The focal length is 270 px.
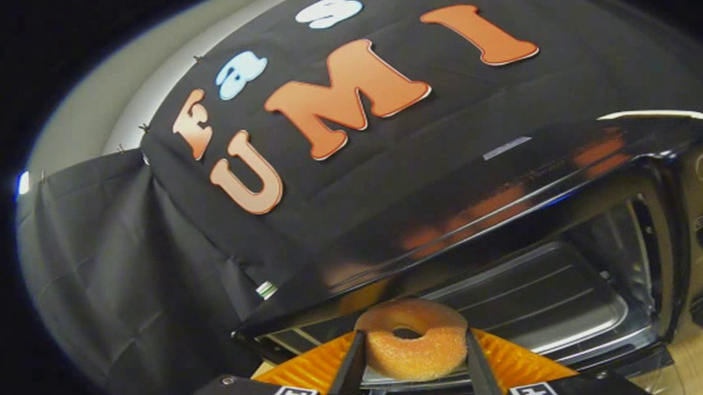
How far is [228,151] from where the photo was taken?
3.331 feet

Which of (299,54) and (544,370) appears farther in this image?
(299,54)

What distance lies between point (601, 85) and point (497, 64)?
320mm

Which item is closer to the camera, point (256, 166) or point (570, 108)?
point (570, 108)

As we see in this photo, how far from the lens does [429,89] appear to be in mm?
684

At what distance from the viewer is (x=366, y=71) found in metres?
0.730

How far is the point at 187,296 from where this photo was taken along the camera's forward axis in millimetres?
973

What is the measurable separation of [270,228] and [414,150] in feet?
2.170

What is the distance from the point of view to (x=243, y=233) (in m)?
1.144

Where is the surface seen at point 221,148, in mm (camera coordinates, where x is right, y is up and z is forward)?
(-543, 247, 1025)

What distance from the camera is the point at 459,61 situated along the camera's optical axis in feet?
2.055

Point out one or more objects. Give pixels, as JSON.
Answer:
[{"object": "metal baking tray", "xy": [542, 303]}, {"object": "sugar-coated donut", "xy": [414, 340]}, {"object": "glass door panel", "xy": [660, 387]}, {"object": "black toaster oven", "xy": [542, 261]}]

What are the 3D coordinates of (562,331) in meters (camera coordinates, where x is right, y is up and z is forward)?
(0.124, -0.090, 0.109)

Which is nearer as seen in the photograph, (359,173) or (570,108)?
(570,108)

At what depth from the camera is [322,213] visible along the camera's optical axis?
95.3cm

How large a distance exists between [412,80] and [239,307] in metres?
1.225

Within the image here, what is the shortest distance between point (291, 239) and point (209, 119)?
0.684 meters

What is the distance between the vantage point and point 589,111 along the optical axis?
0.514 meters
